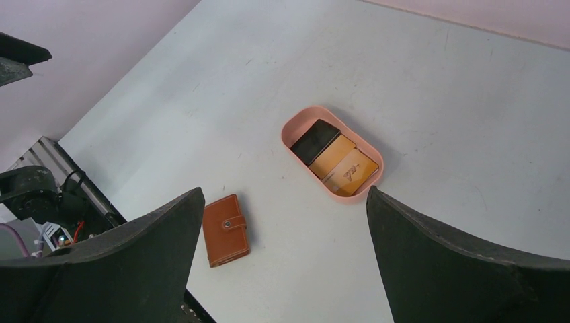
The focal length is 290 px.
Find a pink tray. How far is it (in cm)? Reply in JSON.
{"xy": [302, 121], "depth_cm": 54.3}
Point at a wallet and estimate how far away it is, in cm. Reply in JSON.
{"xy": [224, 225], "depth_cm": 48.2}
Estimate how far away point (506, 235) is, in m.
0.40
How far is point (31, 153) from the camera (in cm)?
75.1
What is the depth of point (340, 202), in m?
0.47
